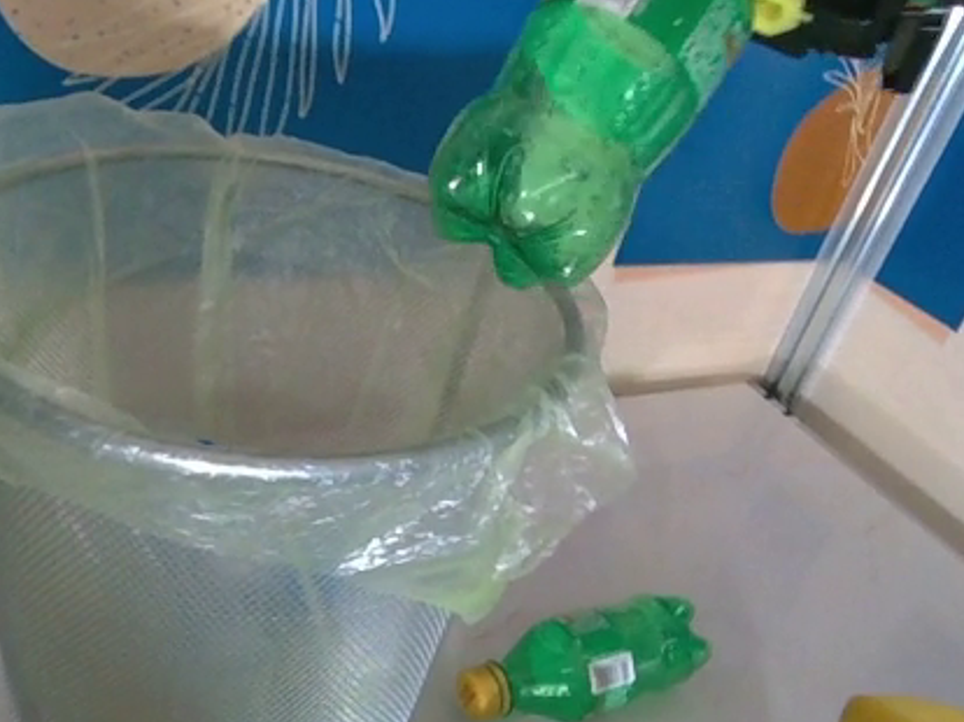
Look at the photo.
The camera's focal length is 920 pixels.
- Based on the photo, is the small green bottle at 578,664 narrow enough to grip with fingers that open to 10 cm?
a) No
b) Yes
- b)
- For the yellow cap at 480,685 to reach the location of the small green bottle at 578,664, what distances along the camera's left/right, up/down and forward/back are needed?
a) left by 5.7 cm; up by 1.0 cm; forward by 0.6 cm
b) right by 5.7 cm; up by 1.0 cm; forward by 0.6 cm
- b)
